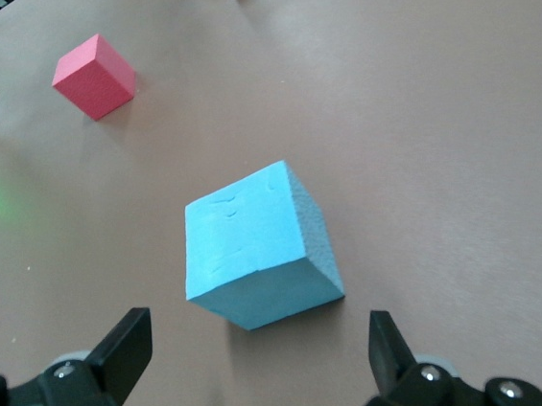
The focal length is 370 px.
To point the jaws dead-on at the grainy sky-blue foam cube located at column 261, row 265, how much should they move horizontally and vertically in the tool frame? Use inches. Go 0.1 inches left and 0.8 inches up.
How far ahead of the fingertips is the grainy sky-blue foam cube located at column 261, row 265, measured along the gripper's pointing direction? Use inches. Around 0.3 inches to go.
